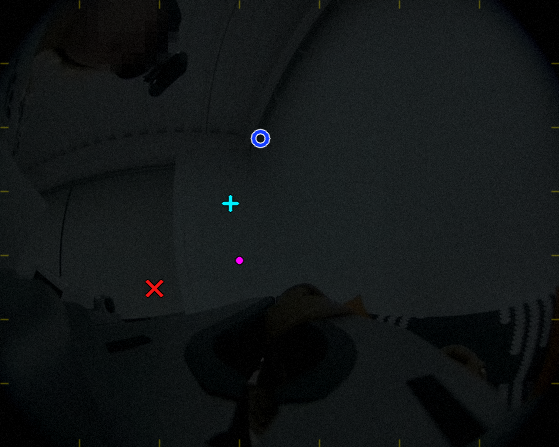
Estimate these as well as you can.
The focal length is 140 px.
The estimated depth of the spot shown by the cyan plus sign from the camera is 1.59m.
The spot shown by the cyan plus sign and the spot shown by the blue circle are 1.04m apart.
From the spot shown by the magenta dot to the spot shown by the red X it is 1.05m.
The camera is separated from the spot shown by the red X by 1.15m.
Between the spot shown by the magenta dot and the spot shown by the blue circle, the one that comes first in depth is the spot shown by the magenta dot.
